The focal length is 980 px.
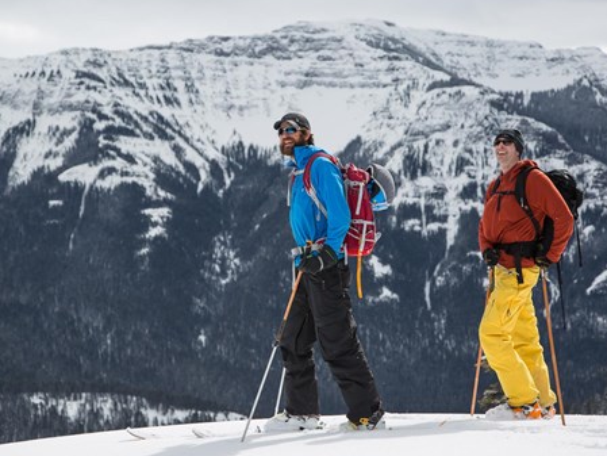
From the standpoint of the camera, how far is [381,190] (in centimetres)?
1027

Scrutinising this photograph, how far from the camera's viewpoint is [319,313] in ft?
32.6

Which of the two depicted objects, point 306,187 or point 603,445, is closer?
point 603,445

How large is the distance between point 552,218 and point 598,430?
92.2 inches

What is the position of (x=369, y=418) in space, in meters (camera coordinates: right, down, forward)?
(0.66, 1.91, 9.80)

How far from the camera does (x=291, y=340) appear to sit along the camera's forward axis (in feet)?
33.9

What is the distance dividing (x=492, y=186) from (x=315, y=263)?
8.95 feet

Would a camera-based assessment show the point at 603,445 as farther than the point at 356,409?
No

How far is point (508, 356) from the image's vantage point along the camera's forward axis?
10.7 m

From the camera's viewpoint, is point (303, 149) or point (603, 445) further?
point (303, 149)

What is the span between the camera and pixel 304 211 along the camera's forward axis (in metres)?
9.96

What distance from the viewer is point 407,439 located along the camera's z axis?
883 centimetres

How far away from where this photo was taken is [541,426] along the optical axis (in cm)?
963

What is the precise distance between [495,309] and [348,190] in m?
2.22

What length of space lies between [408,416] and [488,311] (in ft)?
5.93

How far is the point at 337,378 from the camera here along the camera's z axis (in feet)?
33.2

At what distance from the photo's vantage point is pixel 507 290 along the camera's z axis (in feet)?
35.2

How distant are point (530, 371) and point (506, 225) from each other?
5.78 ft

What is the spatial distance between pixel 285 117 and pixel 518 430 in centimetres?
393

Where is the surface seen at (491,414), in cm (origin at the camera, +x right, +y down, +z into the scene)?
(206, 204, 1073)

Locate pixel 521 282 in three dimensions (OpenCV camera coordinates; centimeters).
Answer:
(237, 59, 1066)
